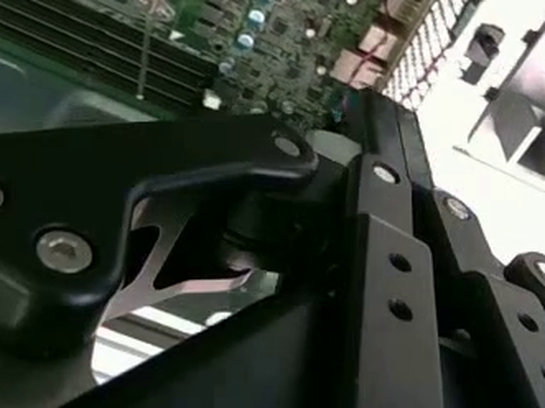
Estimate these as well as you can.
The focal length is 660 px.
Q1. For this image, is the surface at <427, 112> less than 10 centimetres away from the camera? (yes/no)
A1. no

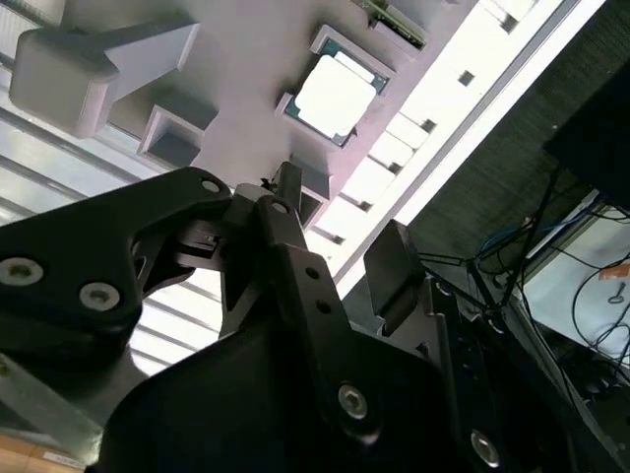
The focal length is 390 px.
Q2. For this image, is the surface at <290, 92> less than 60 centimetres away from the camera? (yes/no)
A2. yes

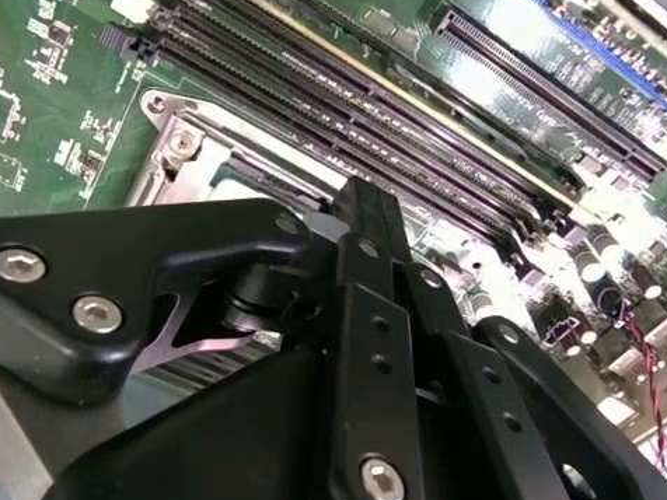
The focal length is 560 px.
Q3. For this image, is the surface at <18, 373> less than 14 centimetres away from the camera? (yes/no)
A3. yes

